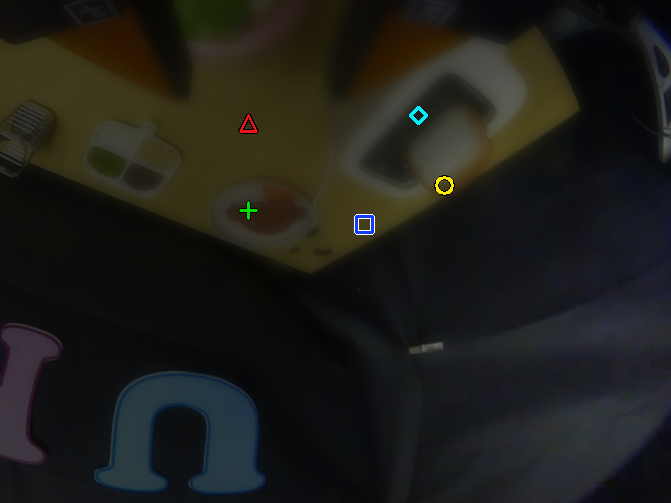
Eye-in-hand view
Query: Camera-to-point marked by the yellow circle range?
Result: 29 cm
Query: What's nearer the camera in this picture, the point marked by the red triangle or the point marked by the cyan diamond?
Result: the point marked by the cyan diamond
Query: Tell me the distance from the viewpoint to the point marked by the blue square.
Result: 71 cm
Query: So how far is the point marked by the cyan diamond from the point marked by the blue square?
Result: 44 cm
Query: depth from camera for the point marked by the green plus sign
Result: 60 cm
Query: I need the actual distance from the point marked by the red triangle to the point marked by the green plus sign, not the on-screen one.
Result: 21 cm
